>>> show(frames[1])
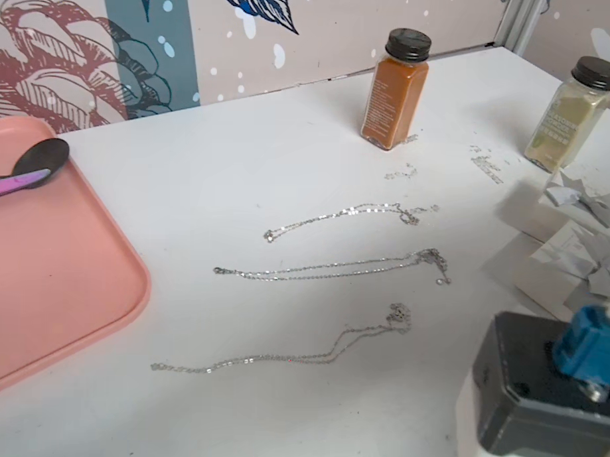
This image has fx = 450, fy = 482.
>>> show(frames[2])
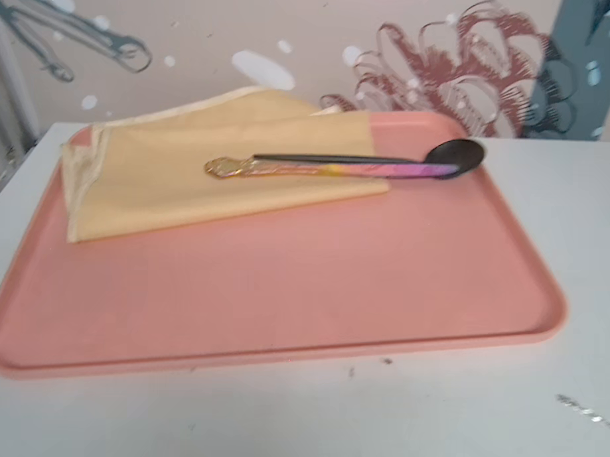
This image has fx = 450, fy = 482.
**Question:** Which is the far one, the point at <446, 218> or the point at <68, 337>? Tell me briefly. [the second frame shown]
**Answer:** I'd go with the point at <446, 218>.

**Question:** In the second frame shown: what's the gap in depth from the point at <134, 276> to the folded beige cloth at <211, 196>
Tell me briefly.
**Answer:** Approximately 55 mm.

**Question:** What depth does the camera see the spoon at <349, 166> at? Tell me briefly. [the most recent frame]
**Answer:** The spoon at <349, 166> sits about 406 mm away.

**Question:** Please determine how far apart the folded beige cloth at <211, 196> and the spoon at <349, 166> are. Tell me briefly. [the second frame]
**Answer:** Estimated: 125 mm.

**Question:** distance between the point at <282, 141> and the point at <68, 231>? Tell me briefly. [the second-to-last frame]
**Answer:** Straight line: 230 mm.

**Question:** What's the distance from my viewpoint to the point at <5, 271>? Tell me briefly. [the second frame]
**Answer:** That's 319 mm.

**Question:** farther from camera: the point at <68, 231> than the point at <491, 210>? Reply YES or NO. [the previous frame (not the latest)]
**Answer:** NO

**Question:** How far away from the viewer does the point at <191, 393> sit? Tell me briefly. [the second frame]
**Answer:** About 258 mm.

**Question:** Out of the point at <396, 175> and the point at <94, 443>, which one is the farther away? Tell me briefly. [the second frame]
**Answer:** The point at <396, 175> is deeper.

